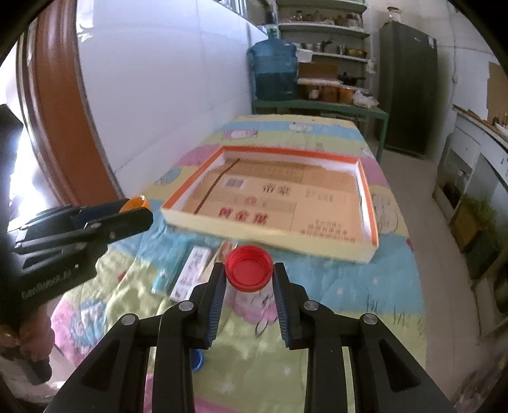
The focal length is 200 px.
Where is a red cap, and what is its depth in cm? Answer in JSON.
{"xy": [249, 266], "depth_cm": 12.1}
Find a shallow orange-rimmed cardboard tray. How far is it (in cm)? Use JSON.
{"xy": [316, 211], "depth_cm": 28.0}
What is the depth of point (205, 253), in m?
0.233
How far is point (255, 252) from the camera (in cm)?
12.2
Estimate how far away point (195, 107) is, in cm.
50.9
